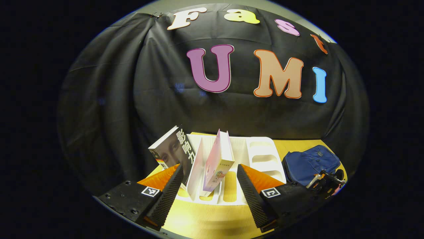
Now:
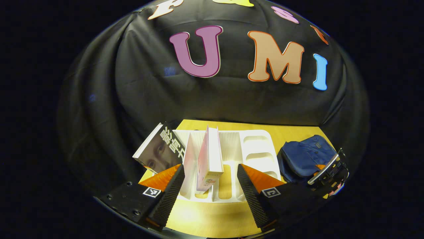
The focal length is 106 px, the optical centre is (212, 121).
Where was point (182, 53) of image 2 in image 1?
[197, 69]
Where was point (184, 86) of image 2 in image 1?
[197, 100]
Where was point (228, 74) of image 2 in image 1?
[237, 91]
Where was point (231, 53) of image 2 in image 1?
[239, 72]
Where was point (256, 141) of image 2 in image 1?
[260, 146]
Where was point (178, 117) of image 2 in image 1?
[188, 128]
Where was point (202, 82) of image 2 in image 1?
[213, 97]
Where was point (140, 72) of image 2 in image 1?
[158, 82]
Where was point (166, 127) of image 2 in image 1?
[182, 129]
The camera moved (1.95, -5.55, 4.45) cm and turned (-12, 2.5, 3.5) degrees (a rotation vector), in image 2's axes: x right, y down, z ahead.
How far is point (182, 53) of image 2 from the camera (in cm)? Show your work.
Match in image 1: (197, 69)
Lens distortion: too large to triangulate
Depth by eye ~ 40.5 cm
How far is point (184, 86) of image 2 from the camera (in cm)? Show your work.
Match in image 1: (197, 100)
Lens distortion: too large to triangulate
Depth by eye ~ 54.9 cm
